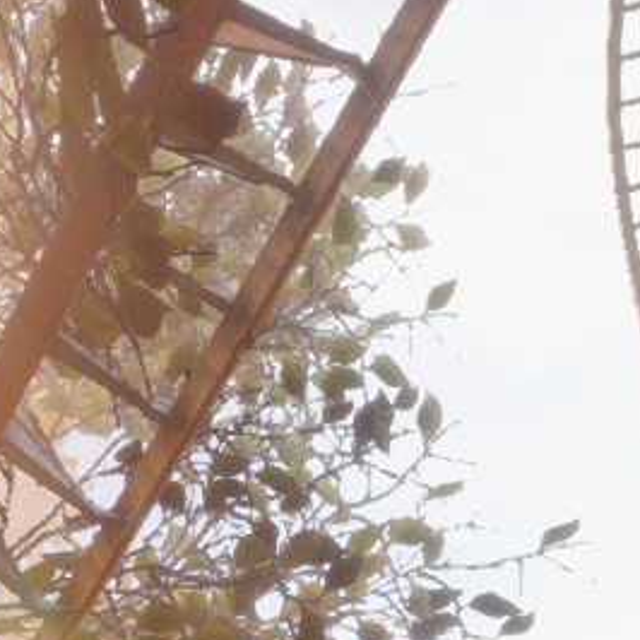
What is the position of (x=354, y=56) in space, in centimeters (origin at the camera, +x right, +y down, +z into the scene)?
(19, -168, 571)

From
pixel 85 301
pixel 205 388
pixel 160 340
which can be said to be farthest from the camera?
pixel 160 340

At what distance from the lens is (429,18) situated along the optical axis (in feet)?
20.0

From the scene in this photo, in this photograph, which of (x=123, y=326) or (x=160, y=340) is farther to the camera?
(x=160, y=340)

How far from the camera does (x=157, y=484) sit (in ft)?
18.9

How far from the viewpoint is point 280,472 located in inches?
264

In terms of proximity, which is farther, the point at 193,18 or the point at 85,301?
the point at 85,301

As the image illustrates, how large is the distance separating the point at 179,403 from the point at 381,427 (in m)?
2.09

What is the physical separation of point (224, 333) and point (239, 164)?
1183 mm

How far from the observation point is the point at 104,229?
19.0 feet

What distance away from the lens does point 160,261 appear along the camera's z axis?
5589 mm

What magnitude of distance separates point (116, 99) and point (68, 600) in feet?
12.4

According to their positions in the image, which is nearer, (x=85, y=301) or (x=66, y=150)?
(x=66, y=150)

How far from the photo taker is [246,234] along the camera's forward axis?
13.1 m

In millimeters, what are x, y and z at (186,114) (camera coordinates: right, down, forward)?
(-874, -1236, 5153)

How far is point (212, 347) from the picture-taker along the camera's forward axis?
19.3ft

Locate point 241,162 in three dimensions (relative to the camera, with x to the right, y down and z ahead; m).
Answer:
(-0.59, -1.05, 5.76)

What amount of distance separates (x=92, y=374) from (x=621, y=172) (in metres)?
14.6

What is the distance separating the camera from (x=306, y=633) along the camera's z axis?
26.3 ft

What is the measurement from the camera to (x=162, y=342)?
10577 mm

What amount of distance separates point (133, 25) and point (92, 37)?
345 millimetres

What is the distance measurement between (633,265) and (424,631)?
8983 mm

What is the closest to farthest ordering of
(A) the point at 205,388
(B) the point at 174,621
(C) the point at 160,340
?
(A) the point at 205,388, (B) the point at 174,621, (C) the point at 160,340
